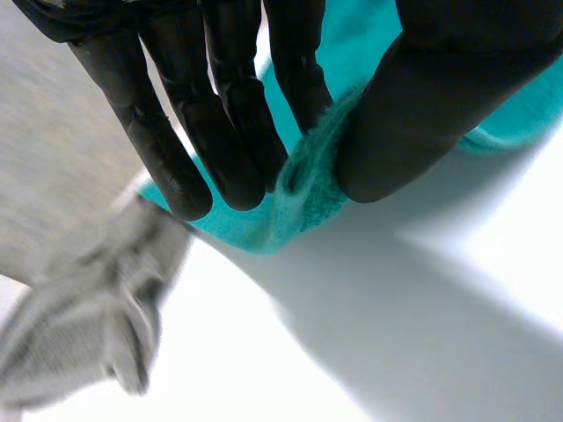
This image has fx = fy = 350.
> how far away is the spot at pixel <131, 354> from the camera in this shot
I need it in inches.
12 in
> depth from camera for the spot at pixel <468, 376>
I need it in inches.
7 in
> Tell me if the spot at pixel <320, 301> is beyond 20 in from the camera. Write 1 for yes and 0 for no.
0
